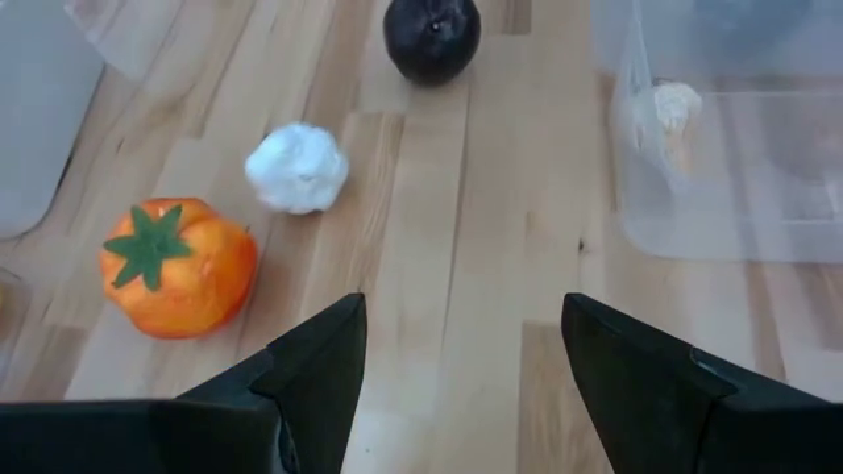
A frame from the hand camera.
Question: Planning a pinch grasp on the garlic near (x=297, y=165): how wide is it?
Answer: 55 millimeters.

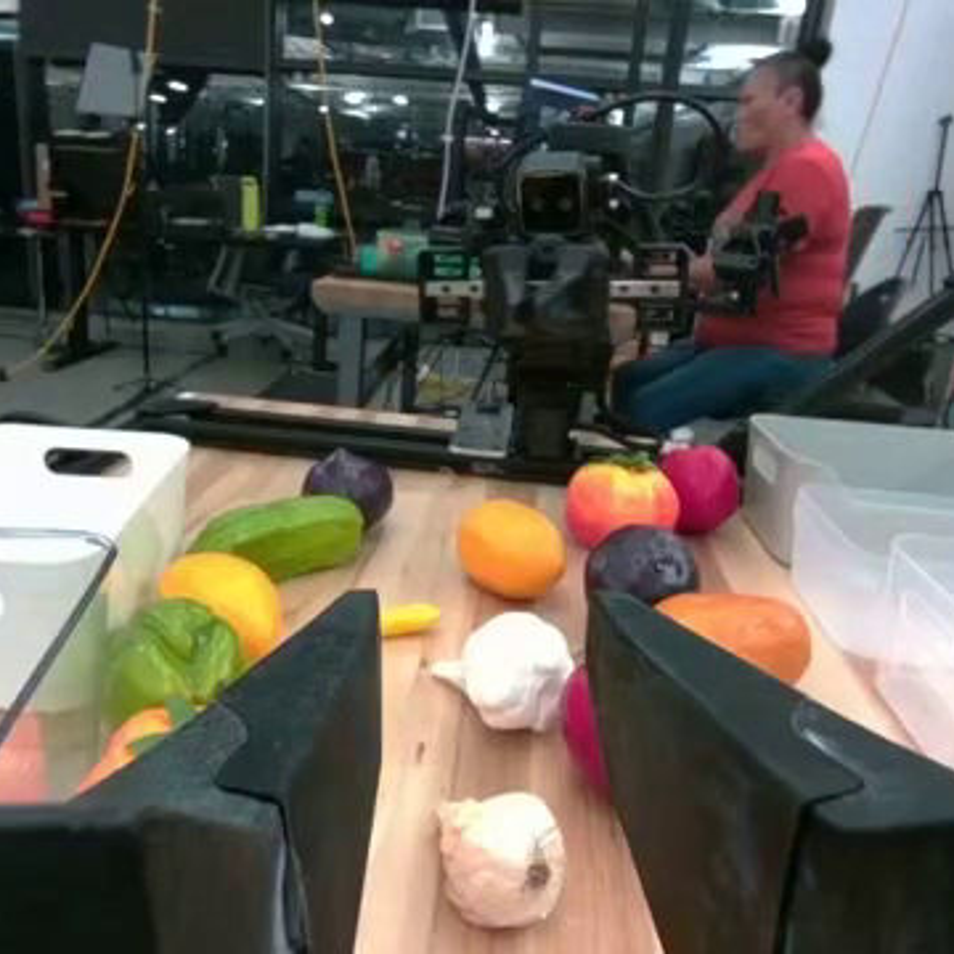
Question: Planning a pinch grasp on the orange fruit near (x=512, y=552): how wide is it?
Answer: 67 millimeters.

